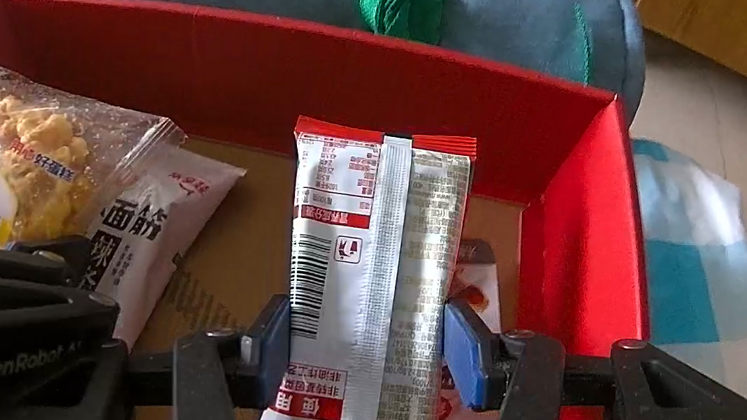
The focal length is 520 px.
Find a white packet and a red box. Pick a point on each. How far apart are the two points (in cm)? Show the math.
White packet: at (352, 176), depth ~ 15.0 cm
Red box: at (232, 75), depth ~ 20.4 cm
Difference across the image ~ 6.6 cm
Depth difference = 20.4 - 15.0 = 5.4 cm
Total distance = sqrt(difference across the image**2 + depth difference**2) = sqrt(6.6**2 + 5.4**2) = 8.5 cm
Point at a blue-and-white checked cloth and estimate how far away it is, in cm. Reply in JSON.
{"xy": [709, 308], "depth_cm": 20.7}
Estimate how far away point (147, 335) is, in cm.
17.4
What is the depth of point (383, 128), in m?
0.214
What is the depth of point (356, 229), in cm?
14.5
